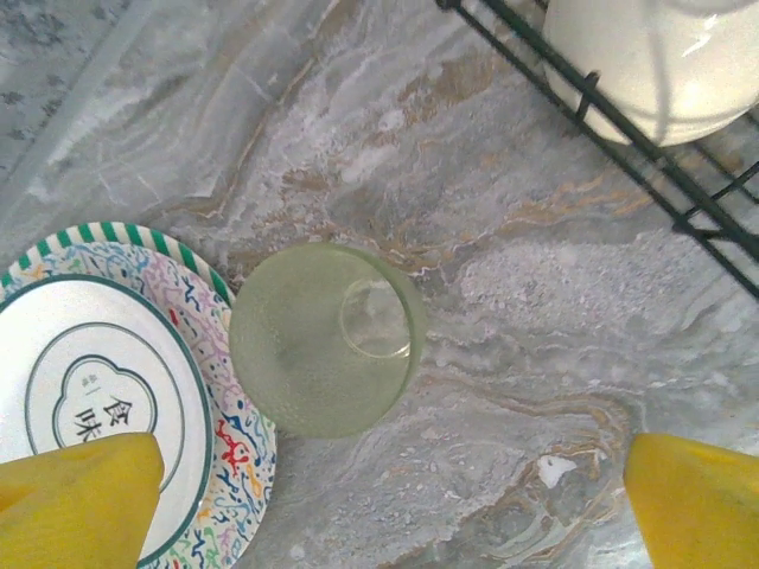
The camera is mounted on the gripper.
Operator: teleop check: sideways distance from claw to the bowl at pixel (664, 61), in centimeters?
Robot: right by 11.1 centimeters
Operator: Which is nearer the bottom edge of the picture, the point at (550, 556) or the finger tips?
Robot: the point at (550, 556)
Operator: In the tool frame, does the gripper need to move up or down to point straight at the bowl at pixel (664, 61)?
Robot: up
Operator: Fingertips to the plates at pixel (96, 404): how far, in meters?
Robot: 0.311 meters
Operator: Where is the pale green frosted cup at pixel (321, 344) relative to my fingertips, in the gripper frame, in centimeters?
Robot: left by 2.8 centimeters, down by 3.1 centimeters and forward by 9.1 centimeters
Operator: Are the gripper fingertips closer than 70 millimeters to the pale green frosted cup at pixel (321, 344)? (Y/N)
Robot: N
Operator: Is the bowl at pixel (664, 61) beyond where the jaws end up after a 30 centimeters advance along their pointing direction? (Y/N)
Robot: N
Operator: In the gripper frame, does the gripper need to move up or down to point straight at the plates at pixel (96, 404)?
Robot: down
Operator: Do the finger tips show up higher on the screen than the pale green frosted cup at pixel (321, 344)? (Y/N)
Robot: N
